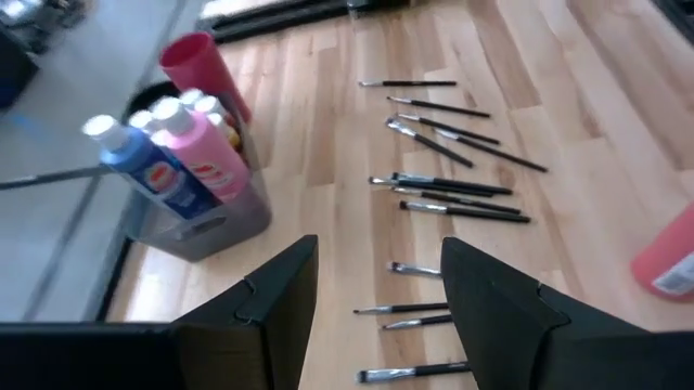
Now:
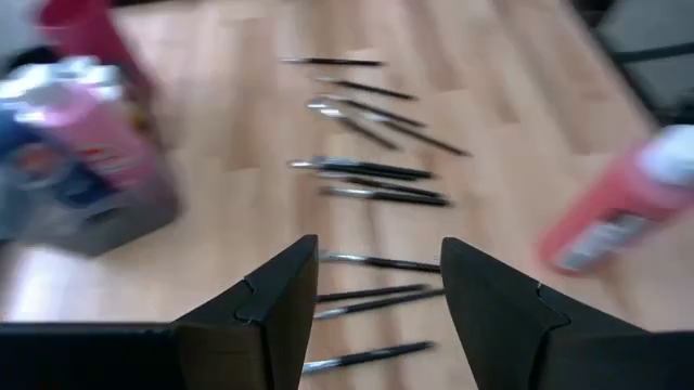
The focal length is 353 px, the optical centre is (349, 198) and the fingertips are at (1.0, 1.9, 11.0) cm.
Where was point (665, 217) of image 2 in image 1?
out of view
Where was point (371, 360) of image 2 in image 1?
[451, 372]
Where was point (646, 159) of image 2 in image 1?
out of view
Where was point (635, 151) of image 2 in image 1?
out of view
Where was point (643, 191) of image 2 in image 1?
out of view
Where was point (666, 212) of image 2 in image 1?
out of view
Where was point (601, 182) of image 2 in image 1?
out of view
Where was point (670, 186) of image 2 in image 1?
out of view
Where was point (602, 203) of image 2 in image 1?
out of view
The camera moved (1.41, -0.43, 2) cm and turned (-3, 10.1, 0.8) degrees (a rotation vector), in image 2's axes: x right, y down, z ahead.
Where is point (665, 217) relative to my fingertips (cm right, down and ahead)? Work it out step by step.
Same point in image 1: out of view, so can't triangulate
Depth by eye ≈ 20.8 cm
Right of the camera ≈ 18.9 cm
Down from the camera ≈ 1.1 cm
From the fingertips = (right, down, depth) − fingertips = (18.9, 1.1, 20.8) − (1.0, 1.9, 11.0) = (17.9, -0.8, 9.8) cm
Would closing now pinch that exact spot? no
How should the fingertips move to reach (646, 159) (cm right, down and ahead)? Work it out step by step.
Same point in image 1: out of view, so can't triangulate
Depth by eye ≈ 20.8 cm
Right of the camera ≈ 17.8 cm
Down from the camera ≈ -2.3 cm
From the fingertips = (right, down, depth) − fingertips = (17.8, -2.3, 20.8) − (1.0, 1.9, 11.0) = (16.8, -4.2, 9.8) cm
Would closing now pinch that exact spot? no
